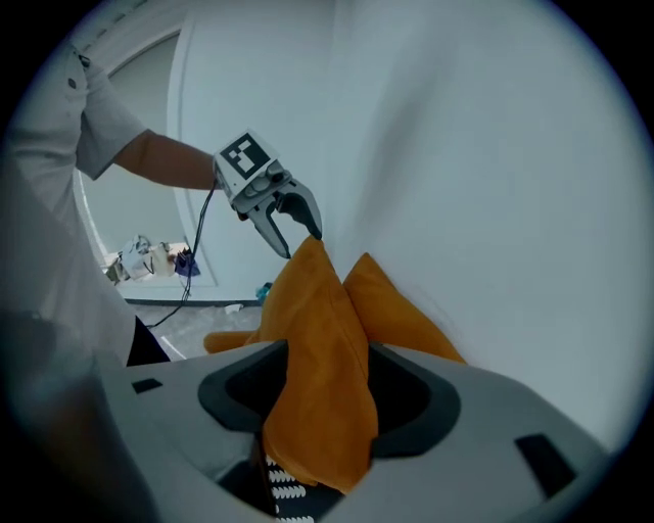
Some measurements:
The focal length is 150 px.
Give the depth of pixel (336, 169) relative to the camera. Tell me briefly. Somewhere near 29.0 in.
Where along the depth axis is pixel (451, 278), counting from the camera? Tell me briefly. Close to 8.6 in.
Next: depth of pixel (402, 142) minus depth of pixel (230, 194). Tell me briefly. About 3.4 in further away.
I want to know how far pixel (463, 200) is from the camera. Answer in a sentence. I'd say 7.0 in.
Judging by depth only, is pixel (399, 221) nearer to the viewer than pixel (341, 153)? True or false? True
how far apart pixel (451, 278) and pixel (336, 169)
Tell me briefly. 30.1 in
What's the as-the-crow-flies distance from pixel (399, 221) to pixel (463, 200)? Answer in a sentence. I'd say 6.7 in.
